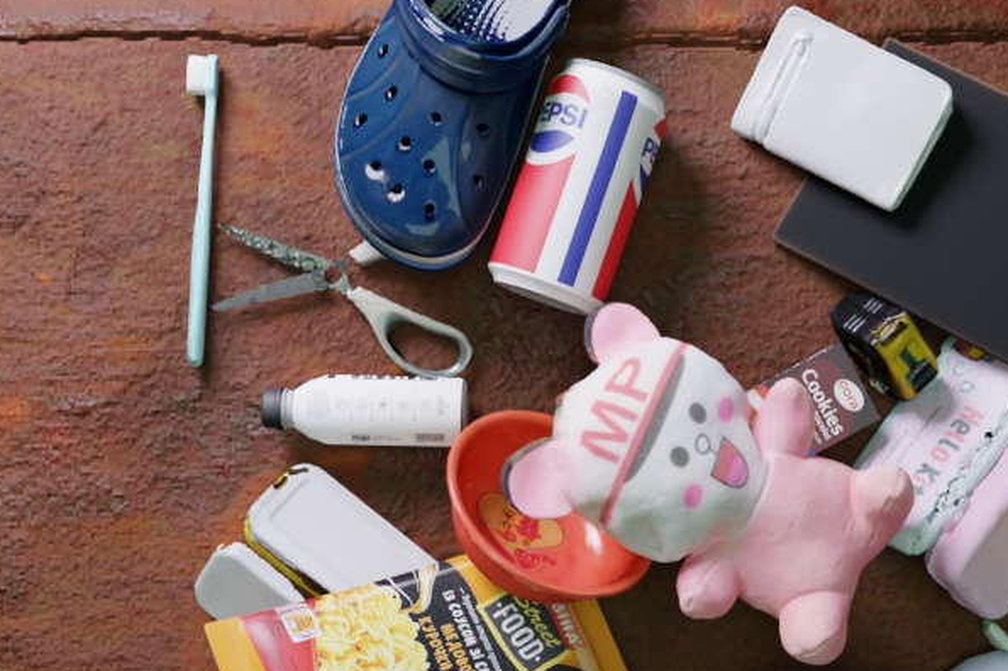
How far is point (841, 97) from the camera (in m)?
0.902
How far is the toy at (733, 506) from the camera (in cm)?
86.4
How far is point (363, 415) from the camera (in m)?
0.880
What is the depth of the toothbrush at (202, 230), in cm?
90.1
